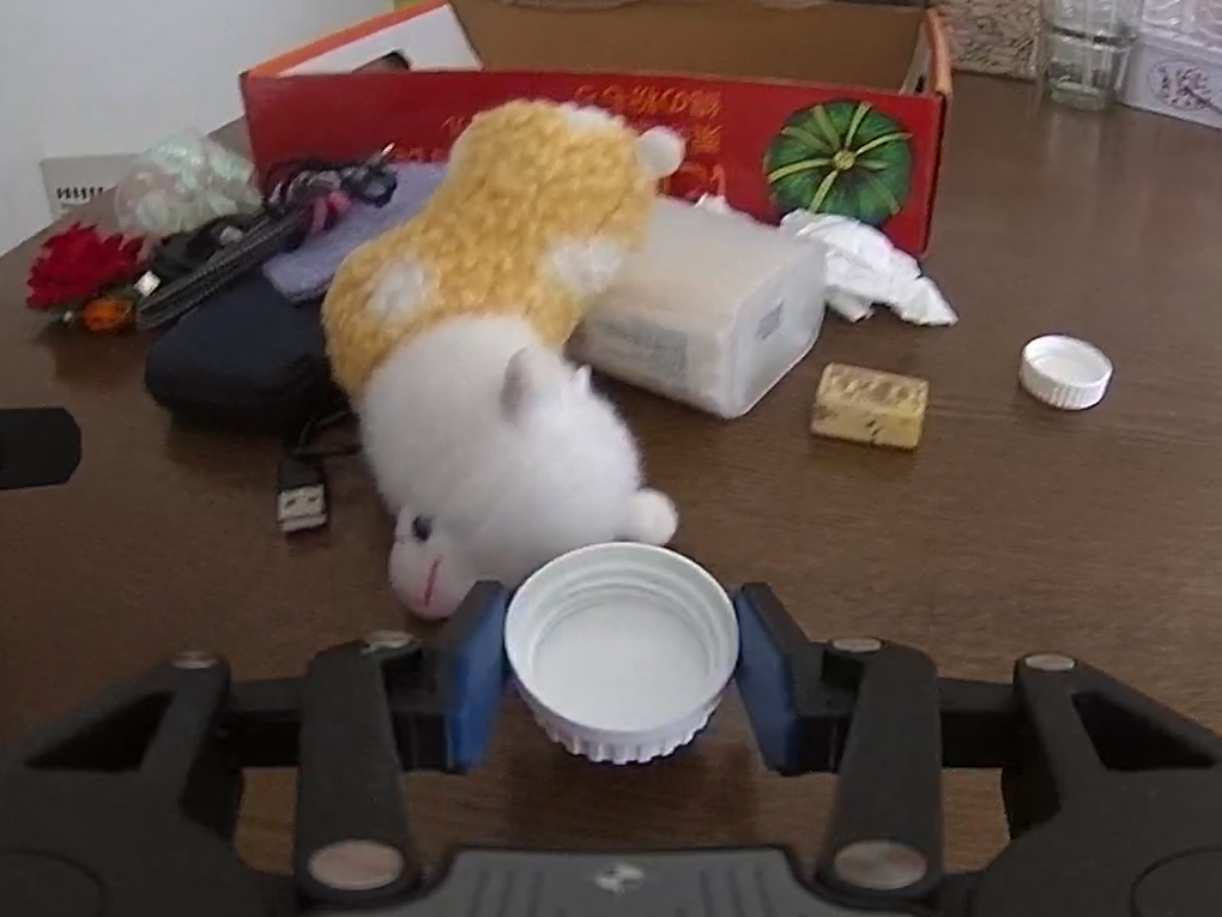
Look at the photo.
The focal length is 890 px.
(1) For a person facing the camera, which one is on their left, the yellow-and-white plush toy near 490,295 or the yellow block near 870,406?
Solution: the yellow block
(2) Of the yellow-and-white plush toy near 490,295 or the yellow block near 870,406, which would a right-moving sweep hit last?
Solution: the yellow block
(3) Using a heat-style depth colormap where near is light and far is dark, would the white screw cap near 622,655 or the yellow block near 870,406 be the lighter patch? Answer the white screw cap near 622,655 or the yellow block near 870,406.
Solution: the white screw cap
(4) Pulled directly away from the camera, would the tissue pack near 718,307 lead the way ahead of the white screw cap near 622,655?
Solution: yes
